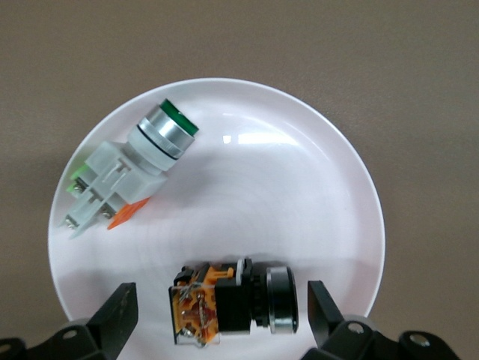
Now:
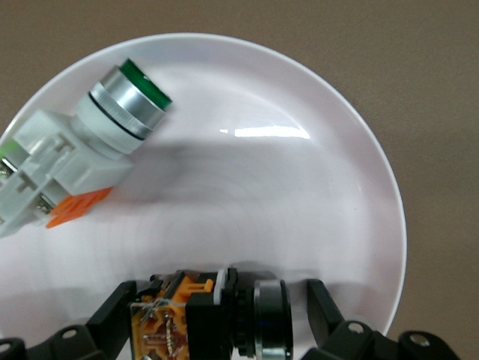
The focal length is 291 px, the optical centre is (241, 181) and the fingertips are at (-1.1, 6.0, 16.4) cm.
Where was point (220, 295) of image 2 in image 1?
[241, 278]
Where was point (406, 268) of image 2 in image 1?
[388, 258]
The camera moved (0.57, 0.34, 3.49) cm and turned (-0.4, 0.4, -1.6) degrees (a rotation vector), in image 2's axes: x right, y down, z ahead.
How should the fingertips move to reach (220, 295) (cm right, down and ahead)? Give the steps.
Match in image 1: (241, 278)
Lens distortion: small
Corrected for the turn = (241, 278) rotated by (0.4, -0.4, 1.6) degrees = (236, 276)
Parallax in y = 276 − 295 = -19 px
Pixels from centre = 276 − 181 = 95 px
Depth = (focal length × move down − pixels from centre × move ahead) / parallax = (291 × 0.34 − 95 × 3.49) / (-19) = (98.94 − 331.55) / (-19) = -232.61 / (-19) = 12.2 cm
Right of the camera = (x − centre x) × depth / focal length = (220 − 241) × 12.2 / 291 = -0.9 cm
Down from the camera = (y − centre y) × depth / focal length = (295 − 181) × 12.2 / 291 = 4.8 cm
From the fingertips = (right, down, depth) − fingertips = (-0.9, 4.8, 12.2) − (-1.1, 6.0, 16.4) = (0.2, -1.2, -4.2) cm
Would the fingertips close on that exact spot? maybe
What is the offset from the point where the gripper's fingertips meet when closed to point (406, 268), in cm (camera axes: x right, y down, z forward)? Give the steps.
Match in image 1: (388, 258)
Lens distortion: small
Corrected for the turn = (388, 258) rotated by (0.4, -0.4, 1.6) degrees = (383, 260)
Parallax in x = 383 − 406 = -23 px
Pixels from centre = 383 − 241 = 142 px
Depth = (focal length × move right − pixels from centre × move ahead) / parallax = (291 × 0.57 − 142 × 3.49) / (-23) = (165.87 − 495.58) / (-23) = -329.71 / (-23) = 14.3 cm
Right of the camera ≈ 8.2 cm
Down from the camera ≈ 4.4 cm
From the fingertips = (right, down, depth) − fingertips = (8.2, 4.4, 14.3) − (-1.1, 6.0, 16.4) = (9.3, -1.6, -2.1) cm
Would the fingertips close on that exact spot? no
